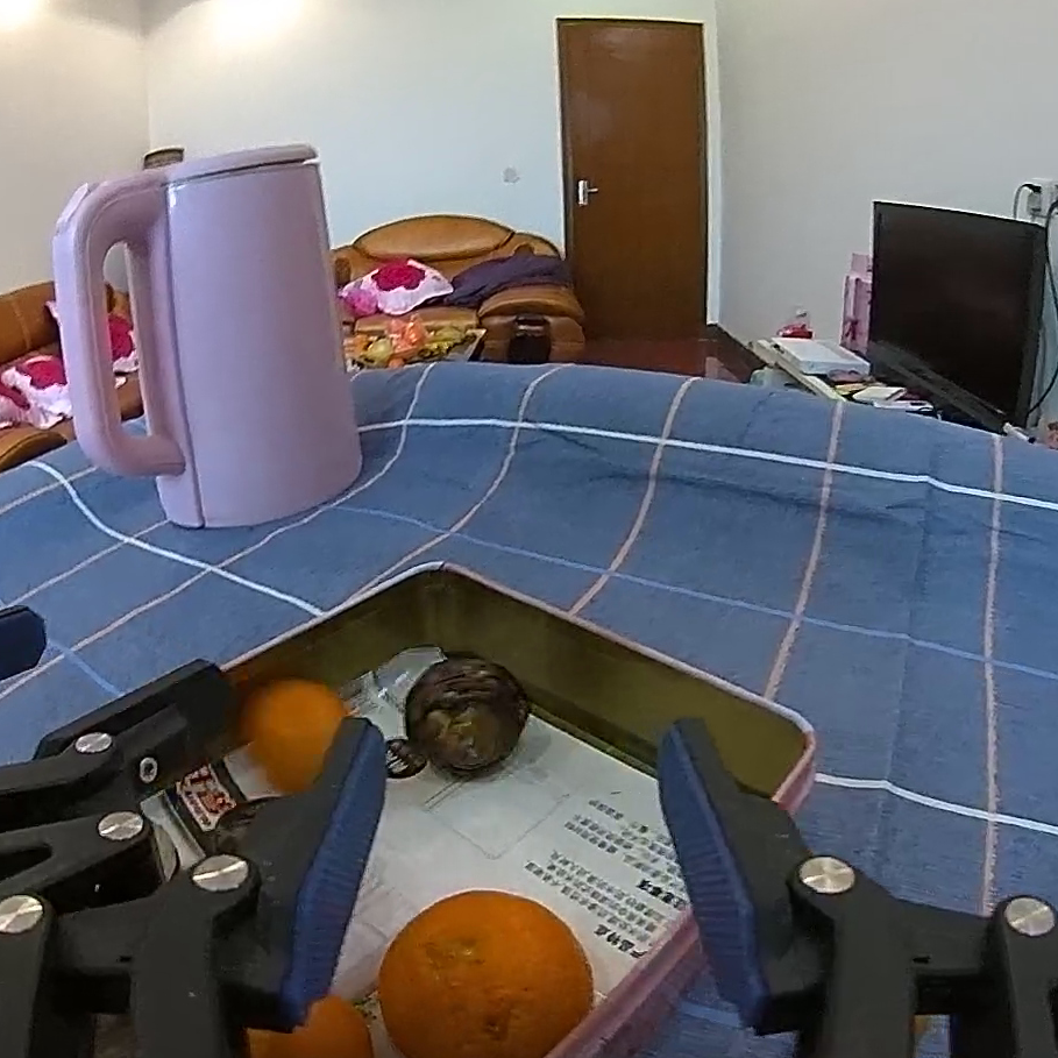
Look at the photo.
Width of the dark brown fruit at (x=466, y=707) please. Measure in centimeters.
3.7cm
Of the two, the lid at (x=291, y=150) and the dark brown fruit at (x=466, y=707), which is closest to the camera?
the dark brown fruit
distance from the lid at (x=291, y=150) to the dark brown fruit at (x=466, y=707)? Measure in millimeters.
317mm
